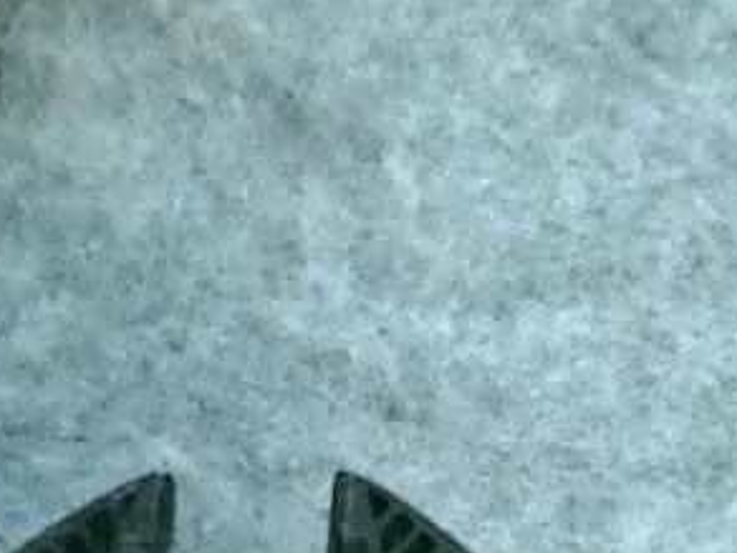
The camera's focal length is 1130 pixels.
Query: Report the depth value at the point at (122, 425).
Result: 13.1 centimeters.
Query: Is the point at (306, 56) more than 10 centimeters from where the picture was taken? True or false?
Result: True.
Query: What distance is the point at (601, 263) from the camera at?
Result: 14.6 centimeters.
